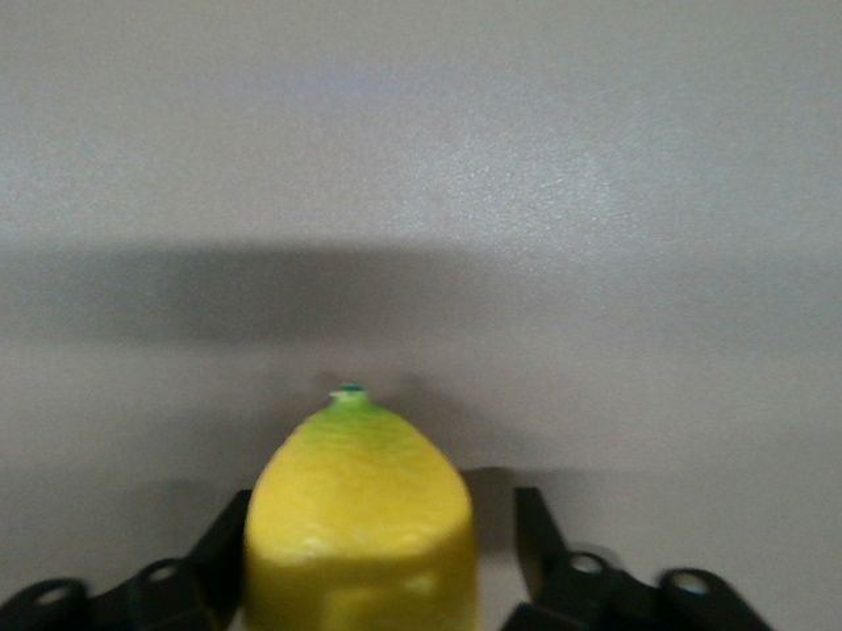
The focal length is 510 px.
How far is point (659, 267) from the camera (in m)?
0.154
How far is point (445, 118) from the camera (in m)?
0.146
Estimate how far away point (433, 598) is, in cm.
10.7
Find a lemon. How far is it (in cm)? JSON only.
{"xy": [361, 518], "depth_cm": 10.8}
